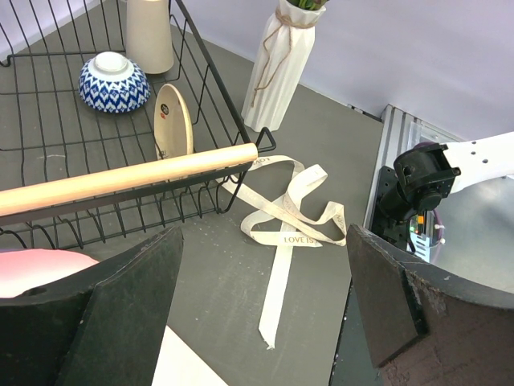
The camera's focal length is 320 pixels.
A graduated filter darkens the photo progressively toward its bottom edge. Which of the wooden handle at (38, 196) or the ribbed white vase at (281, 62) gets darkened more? The wooden handle
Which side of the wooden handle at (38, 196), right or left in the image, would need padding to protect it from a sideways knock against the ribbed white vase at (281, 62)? Right
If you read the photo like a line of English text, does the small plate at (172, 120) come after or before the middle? Before
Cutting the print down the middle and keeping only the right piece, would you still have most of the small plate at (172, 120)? No
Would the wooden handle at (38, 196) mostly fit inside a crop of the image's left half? Yes
